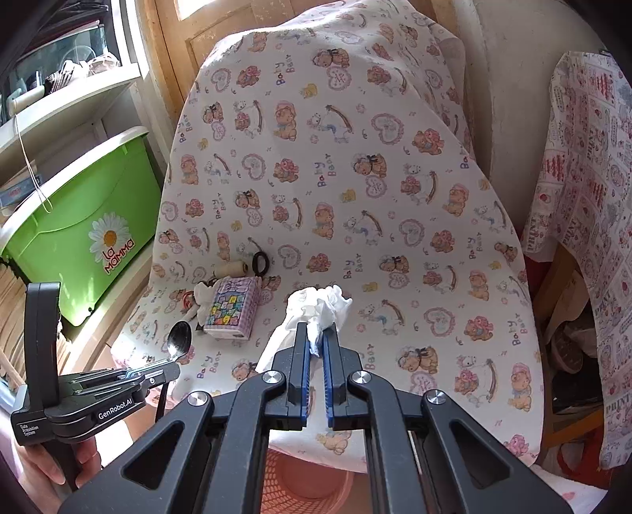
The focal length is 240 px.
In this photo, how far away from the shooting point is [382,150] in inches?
9.35

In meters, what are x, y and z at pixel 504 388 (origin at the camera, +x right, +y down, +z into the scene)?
(0.166, 0.108, 0.145)

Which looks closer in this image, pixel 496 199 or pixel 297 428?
pixel 297 428

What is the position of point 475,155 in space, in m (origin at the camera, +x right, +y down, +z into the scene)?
(0.312, -0.216, 0.362)

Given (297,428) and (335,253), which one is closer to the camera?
(297,428)

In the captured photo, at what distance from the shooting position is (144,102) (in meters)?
0.370

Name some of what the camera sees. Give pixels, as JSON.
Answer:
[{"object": "crumpled white tissue", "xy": [320, 306]}, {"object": "basket", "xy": [308, 482]}]

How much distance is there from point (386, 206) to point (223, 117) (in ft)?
0.779

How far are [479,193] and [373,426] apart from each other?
0.882 ft

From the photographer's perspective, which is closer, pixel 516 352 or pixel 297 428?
pixel 297 428

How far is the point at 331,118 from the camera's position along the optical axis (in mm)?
227

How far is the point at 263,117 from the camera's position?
0.240 meters

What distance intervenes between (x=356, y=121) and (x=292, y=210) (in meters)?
0.136

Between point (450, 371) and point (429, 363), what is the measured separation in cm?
2.2

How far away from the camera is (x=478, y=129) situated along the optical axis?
32.8 centimetres

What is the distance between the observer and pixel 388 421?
0.054m

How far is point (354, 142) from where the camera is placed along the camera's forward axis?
0.240 metres

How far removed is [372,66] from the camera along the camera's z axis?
179 mm
